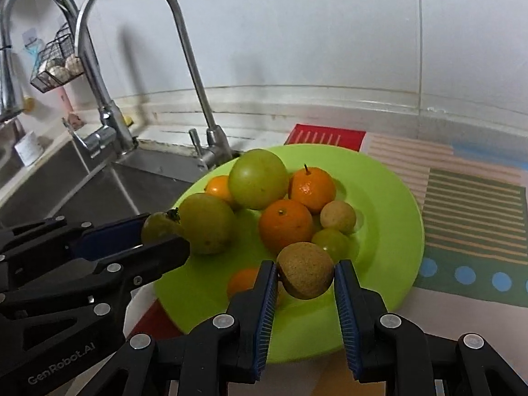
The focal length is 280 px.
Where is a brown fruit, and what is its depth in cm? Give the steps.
Position in the image: (305, 269)
Edges: (294, 297), (314, 243)
Span in the image = √((314 − 294)² + (297 − 243)²) = 58 px
True span ≈ 2.5 cm
Depth = focal length × true span / span in the image = 280 × 2.5 / 58 = 12.1 cm
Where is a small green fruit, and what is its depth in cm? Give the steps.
Position in the image: (331, 241)
Edges: (319, 230), (348, 257)
Span in the image = √((348 − 319)² + (257 − 230)²) = 40 px
True span ≈ 2.7 cm
Depth = focal length × true span / span in the image = 280 × 2.7 / 40 = 18.9 cm
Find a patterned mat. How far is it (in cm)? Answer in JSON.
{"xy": [475, 207], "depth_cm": 21.8}
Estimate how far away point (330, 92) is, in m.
0.318
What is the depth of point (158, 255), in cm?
12.3
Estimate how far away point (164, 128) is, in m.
0.459
